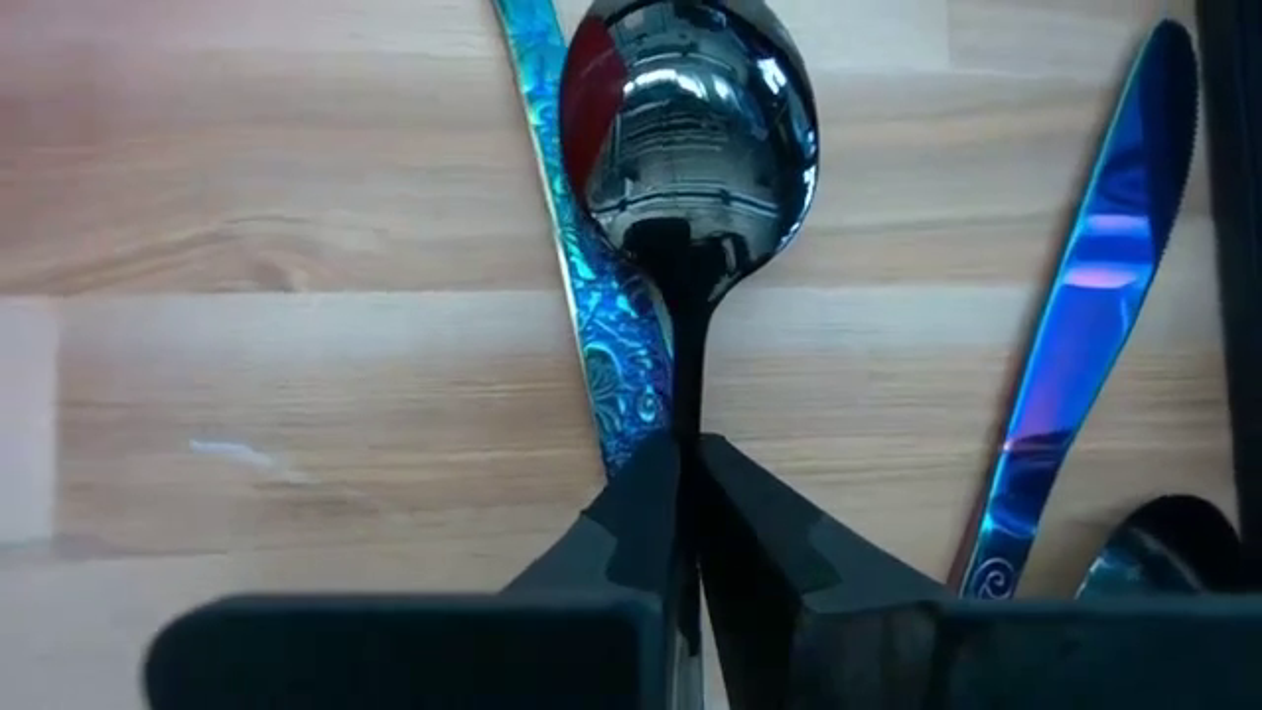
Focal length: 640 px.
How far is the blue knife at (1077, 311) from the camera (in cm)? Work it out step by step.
Real size ≈ 1.9 cm
Endpoints: (1045, 300), (1131, 330)
Size in the image = √((1131 - 1045)² + (330 - 300)²) = 91 px
Distance = focal length × real size / size in the image = 640 × 1.9 / 91 = 13.4 cm
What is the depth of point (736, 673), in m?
0.08
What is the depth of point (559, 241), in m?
0.12
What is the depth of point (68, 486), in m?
0.11
